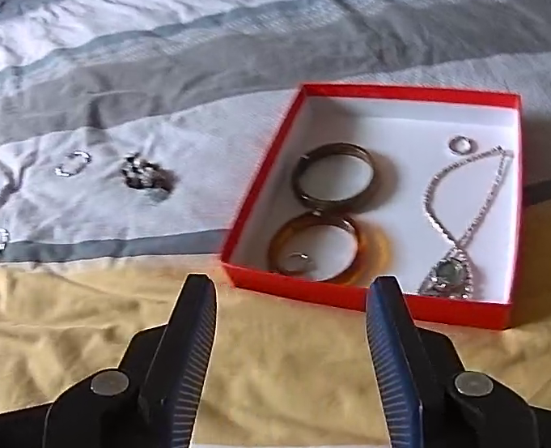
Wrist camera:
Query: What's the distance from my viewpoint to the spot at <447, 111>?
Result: 42.4 cm
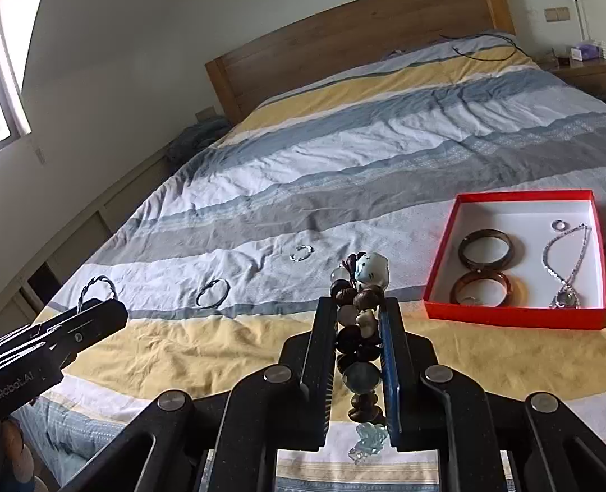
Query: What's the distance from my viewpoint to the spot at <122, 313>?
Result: 18.5 cm
